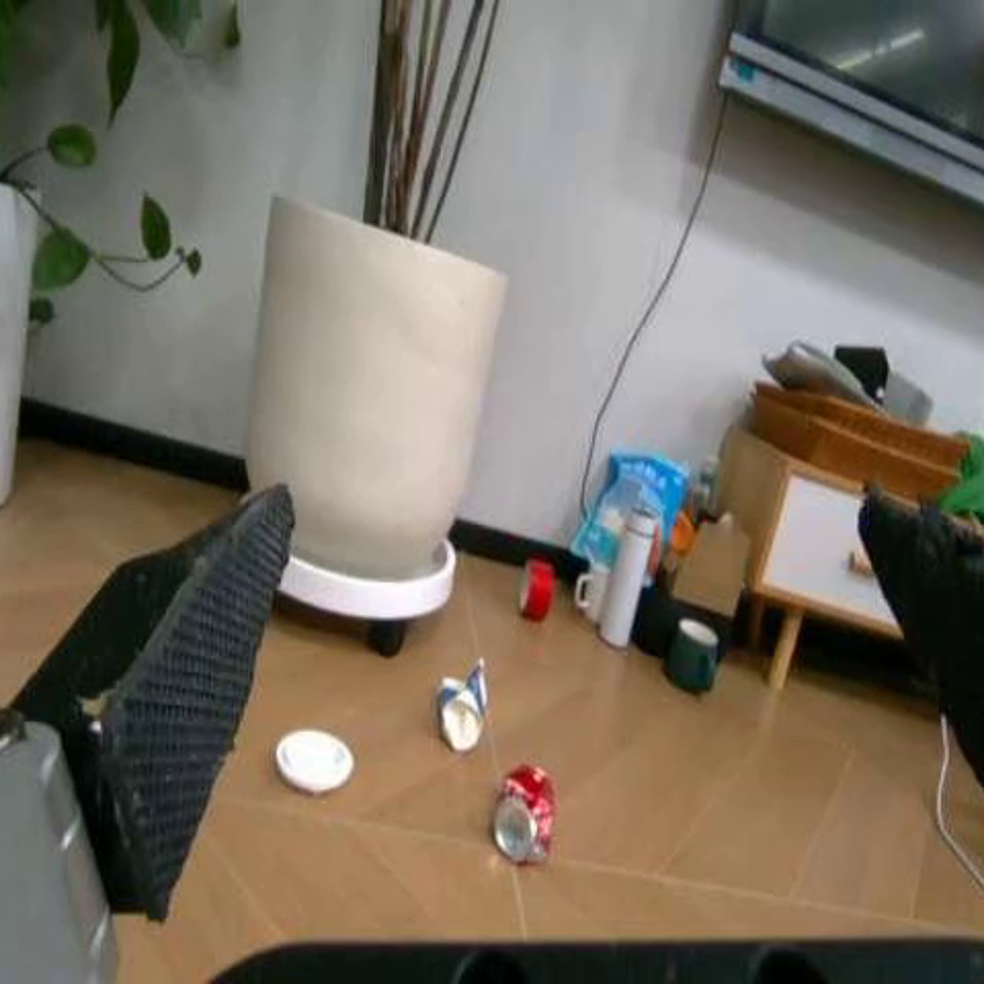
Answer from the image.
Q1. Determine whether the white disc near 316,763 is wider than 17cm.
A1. no

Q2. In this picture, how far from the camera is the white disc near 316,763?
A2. approx. 81.6cm

